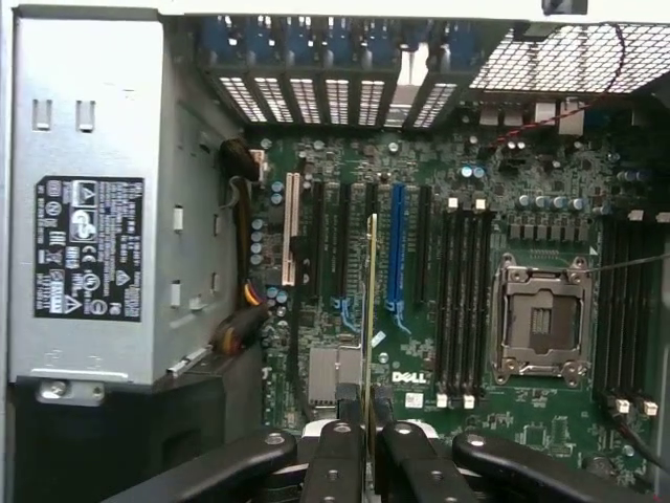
1. Say how far the spot at pixel column 653, row 225 is from the spot at pixel column 617, row 148. [mm]
66 mm.
2. Say which is more distant from the camera: the spot at pixel column 112, row 471 or the spot at pixel column 617, row 148.
The spot at pixel column 617, row 148.
3. Which one is deeper in the image, the spot at pixel column 653, row 37 or the spot at pixel column 492, row 91?
The spot at pixel column 492, row 91.
4. Estimate depth: the spot at pixel column 653, row 225. [mm]
313 mm.
5. Please report the distance between the lens and the spot at pixel column 91, row 291. [mm]
185 mm.
6. What's the spatial distance between the spot at pixel column 623, row 407 and the spot at pixel column 112, row 471 (mm)?
337 mm.
